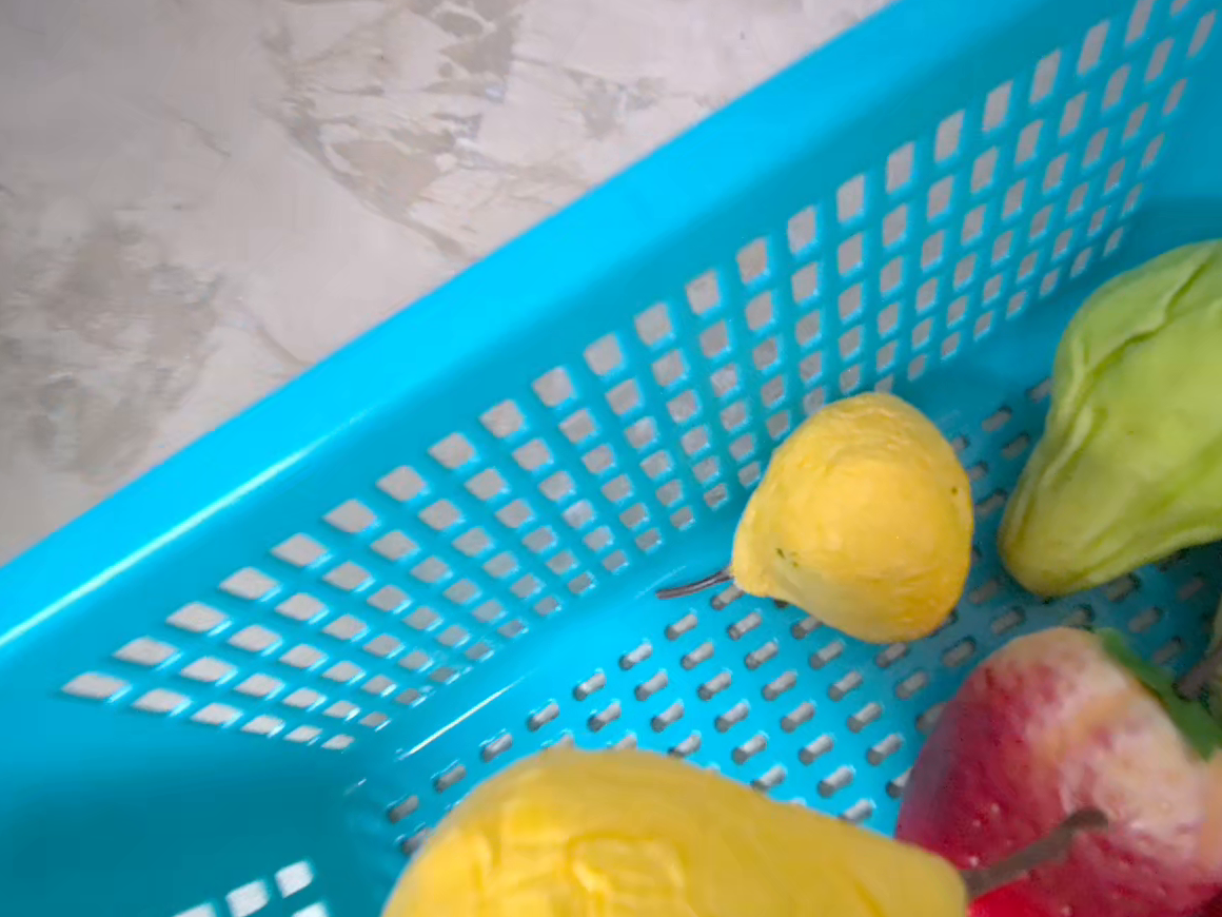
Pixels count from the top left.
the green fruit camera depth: 14.5cm
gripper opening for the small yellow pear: 4.8cm
